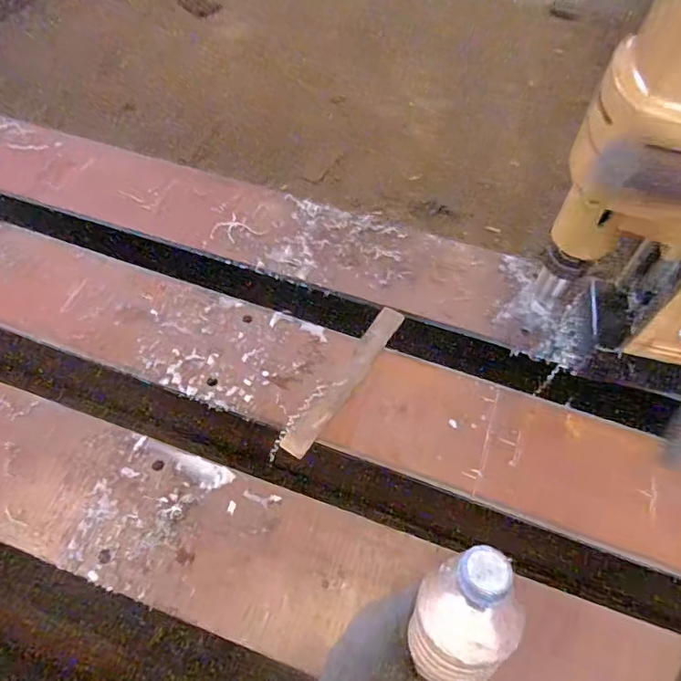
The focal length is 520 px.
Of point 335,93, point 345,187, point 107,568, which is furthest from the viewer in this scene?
point 345,187

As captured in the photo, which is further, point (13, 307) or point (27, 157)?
point (27, 157)

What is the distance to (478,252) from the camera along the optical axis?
74.0cm

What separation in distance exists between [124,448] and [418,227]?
19.22 inches

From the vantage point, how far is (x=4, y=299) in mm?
682

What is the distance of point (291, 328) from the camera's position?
66.8 cm

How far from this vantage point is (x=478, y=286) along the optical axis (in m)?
0.710

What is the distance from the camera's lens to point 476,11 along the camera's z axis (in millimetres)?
694

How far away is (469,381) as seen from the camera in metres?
0.652

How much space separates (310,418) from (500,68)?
538 mm

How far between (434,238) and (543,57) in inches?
10.58

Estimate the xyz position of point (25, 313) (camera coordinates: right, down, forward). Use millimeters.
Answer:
(-410, -35, 674)

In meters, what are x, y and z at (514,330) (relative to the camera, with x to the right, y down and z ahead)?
(0.227, -0.012, 0.676)

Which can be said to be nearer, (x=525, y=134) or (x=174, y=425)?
(x=174, y=425)

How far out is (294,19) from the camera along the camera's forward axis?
712 mm

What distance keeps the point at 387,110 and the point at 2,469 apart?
0.694 meters

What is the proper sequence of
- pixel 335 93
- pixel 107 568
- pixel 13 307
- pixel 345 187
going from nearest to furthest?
1. pixel 107 568
2. pixel 13 307
3. pixel 335 93
4. pixel 345 187

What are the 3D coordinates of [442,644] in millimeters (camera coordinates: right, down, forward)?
(67, 199, 340)

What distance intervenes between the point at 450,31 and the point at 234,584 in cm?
74.5

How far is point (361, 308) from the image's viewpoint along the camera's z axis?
688mm

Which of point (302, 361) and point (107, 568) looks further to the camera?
point (302, 361)

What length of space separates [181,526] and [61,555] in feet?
0.380

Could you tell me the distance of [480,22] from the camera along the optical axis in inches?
27.49
